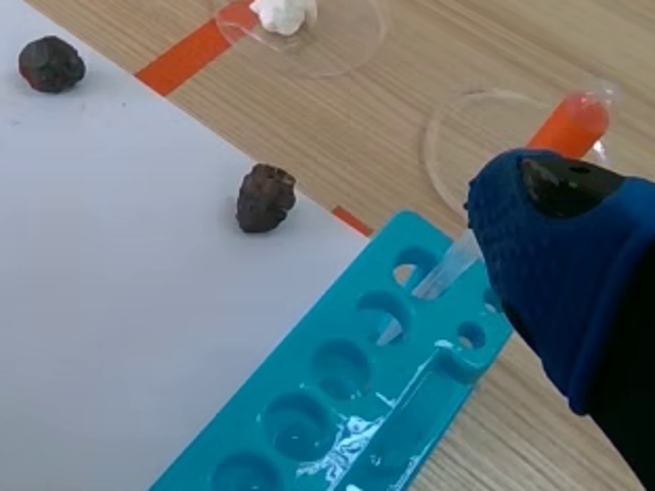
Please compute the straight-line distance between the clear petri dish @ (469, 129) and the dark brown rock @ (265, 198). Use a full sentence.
The segment joining the clear petri dish @ (469, 129) and the dark brown rock @ (265, 198) has a length of 125 millimeters.

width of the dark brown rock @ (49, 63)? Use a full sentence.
The true width of the dark brown rock @ (49, 63) is 27 millimeters.

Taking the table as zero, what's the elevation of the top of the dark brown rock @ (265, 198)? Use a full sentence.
The top of the dark brown rock @ (265, 198) is 21 millimeters above the table.

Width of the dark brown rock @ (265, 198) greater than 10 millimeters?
yes

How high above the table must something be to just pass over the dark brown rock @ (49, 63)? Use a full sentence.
Measured up from the table, the highest point of the dark brown rock @ (49, 63) is at 21 millimeters.

